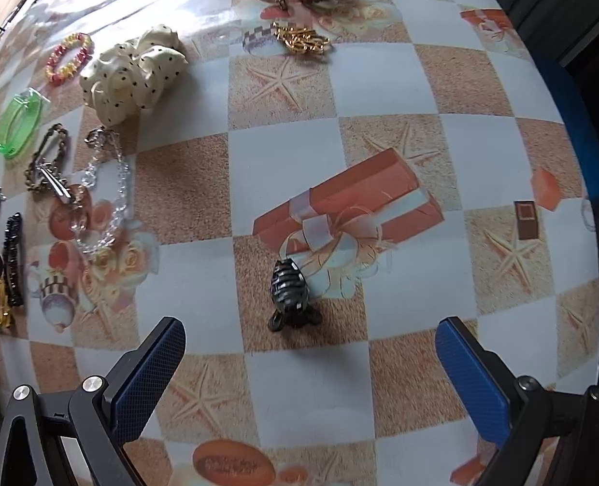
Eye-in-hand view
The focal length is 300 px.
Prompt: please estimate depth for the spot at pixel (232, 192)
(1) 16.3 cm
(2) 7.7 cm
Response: (1) 16.3 cm

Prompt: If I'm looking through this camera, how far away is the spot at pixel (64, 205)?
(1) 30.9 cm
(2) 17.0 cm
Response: (2) 17.0 cm

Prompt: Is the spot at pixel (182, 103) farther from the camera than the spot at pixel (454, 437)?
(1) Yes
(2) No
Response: (1) Yes

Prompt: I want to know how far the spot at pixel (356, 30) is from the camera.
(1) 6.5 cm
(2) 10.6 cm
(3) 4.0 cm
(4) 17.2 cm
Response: (4) 17.2 cm

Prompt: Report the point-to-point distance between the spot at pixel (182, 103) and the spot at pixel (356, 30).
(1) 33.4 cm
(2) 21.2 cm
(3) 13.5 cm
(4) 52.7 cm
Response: (3) 13.5 cm

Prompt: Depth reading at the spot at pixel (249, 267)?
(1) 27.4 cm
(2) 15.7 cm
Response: (2) 15.7 cm

